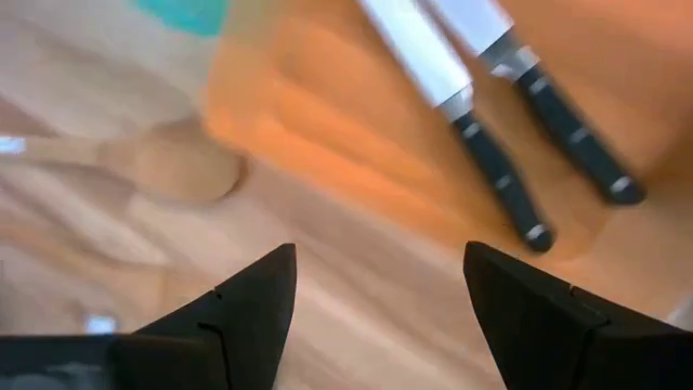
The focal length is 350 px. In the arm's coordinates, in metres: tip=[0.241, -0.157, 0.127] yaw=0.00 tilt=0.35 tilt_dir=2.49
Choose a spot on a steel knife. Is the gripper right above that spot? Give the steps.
Steel knife: pixel (419, 48)
Spot straight below the gripper: (425, 194)
Gap right in the image ≈ -0.006 m
Gap up in the image ≈ 0.093 m
Image right, in the arm's axes = (cos(yaw), sin(yaw)) = (cos(0.00), sin(0.00)) = (1.000, 0.000)
Image up, in the arm's axes = (-sin(yaw), cos(yaw)) = (0.000, 1.000)
Move = gap right × image right + gap up × image up = -0.006 × (1.000, 0.000) + 0.093 × (0.000, 1.000) = (-0.006, 0.093) m
New position = tip + move = (0.241, -0.157) + (-0.006, 0.093) = (0.235, -0.064) m
Distance to move = √((-0.006)² + 0.093²) = 0.093 m
Lined up (within 0.02 m)? 0.093 ≥ 0.02, so no
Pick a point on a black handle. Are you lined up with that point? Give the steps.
Black handle: pixel (614, 182)
Spot straight below the gripper: (425, 194)
Gap right in the image ≈ 0.107 m
Gap up in the image ≈ 0.014 m
Image right, in the arm's axes = (cos(yaw), sin(yaw)) = (cos(0.00), sin(0.00)) = (1.000, 0.000)
Image up, in the arm's axes = (-sin(yaw), cos(yaw)) = (0.000, 1.000)
Move = gap right × image right + gap up × image up = 0.107 × (1.000, 0.000) + 0.014 × (0.000, 1.000) = (0.107, 0.014) m
New position = tip + move = (0.241, -0.157) + (0.107, 0.014) = (0.348, -0.143) m
Distance to move = √(0.107² + 0.014²) = 0.108 m
Lined up (within 0.02 m)? 0.108 ≥ 0.02, so no
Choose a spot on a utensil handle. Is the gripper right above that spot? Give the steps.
Utensil handle: pixel (33, 150)
Spot straight below the gripper: (425, 194)
Gap right in the image ≈ -0.336 m
Gap up in the image ≈ 0.028 m
Image right, in the arm's axes = (cos(yaw), sin(yaw)) = (cos(0.00), sin(0.00)) = (1.000, 0.000)
Image up, in the arm's axes = (-sin(yaw), cos(yaw)) = (0.000, 1.000)
Move = gap right × image right + gap up × image up = -0.336 × (1.000, 0.000) + 0.028 × (0.000, 1.000) = (-0.336, 0.028) m
New position = tip + move = (0.241, -0.157) + (-0.336, 0.028) = (-0.095, -0.129) m
Distance to move = √((-0.336)² + 0.028²) = 0.337 m
Lined up (within 0.02 m)? 0.337 ≥ 0.02, so no
